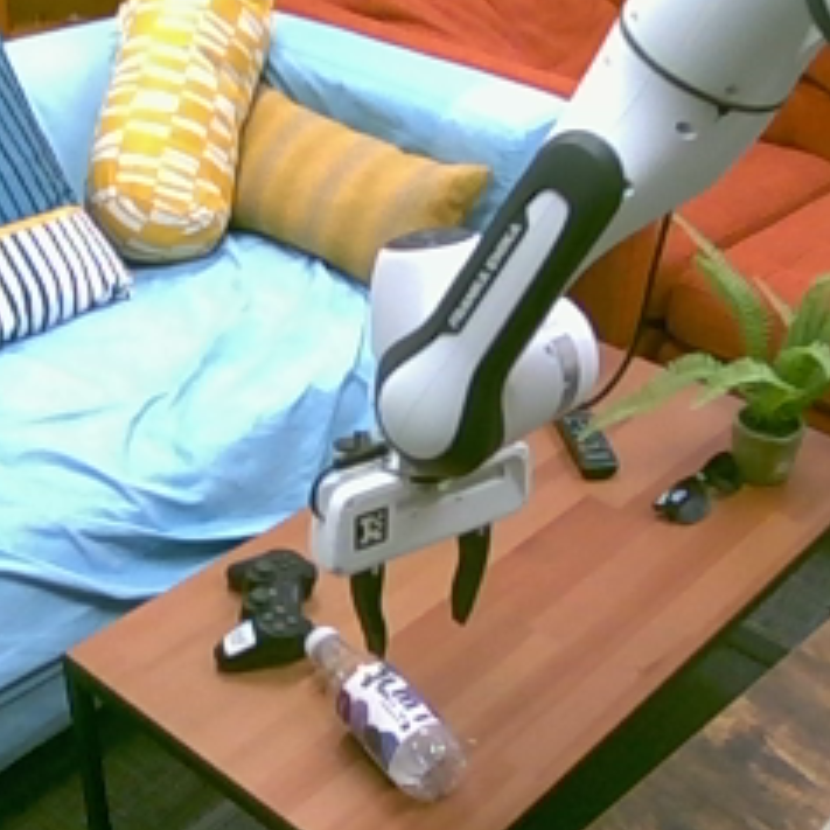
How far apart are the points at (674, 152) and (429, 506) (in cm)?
38.3
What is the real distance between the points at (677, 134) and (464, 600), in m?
0.50
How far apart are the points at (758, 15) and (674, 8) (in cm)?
4.6
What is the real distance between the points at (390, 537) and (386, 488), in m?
0.04
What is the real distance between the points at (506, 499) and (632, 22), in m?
0.45
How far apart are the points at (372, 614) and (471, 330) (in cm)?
32.7
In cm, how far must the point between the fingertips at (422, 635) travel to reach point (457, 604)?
4.3
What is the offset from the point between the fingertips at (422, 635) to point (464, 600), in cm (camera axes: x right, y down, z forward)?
3.6, -2.9, 0.4
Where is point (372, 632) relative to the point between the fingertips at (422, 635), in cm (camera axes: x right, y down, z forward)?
-4.2, -0.7, -3.6
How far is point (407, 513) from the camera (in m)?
1.09
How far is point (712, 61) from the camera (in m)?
0.76
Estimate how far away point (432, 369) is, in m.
0.90
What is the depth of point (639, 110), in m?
0.80
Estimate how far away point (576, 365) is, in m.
0.96
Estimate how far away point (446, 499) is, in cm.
110.7
